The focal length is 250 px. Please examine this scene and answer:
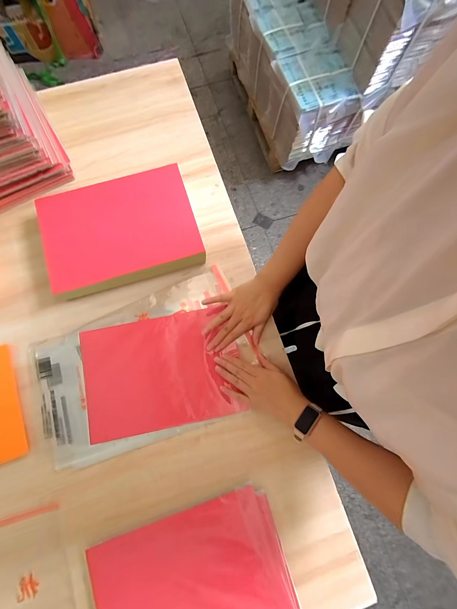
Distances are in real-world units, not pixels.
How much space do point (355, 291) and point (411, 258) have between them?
0.064 m

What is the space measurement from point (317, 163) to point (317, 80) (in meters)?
0.363

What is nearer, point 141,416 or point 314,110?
point 141,416

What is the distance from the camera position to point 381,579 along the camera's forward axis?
981 mm

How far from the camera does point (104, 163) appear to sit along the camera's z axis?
22.92 inches

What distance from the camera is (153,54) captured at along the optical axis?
75.04 inches

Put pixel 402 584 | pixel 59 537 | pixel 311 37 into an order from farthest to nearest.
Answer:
pixel 311 37 > pixel 402 584 > pixel 59 537

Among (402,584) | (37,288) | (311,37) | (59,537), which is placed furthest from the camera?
(311,37)

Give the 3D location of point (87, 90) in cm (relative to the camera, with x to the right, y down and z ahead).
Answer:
(-33.7, -50.6, 63.4)

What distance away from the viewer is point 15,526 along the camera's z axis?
411 millimetres

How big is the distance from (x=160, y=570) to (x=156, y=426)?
0.224 metres

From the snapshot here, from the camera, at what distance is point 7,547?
40.2cm

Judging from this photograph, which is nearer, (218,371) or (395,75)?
(218,371)

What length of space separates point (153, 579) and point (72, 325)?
46.4 cm

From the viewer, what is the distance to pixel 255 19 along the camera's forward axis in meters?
1.307

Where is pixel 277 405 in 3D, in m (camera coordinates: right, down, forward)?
(0.084, 0.176, 0.417)

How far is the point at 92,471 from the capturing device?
0.428 m

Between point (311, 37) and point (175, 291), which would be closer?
point (175, 291)

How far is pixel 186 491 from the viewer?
0.424 meters

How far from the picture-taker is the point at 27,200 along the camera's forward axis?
565mm

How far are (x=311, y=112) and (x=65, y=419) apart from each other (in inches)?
56.71

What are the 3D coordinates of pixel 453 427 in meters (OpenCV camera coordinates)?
(0.171, 0.094, 0.184)

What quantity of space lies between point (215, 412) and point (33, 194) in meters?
0.603
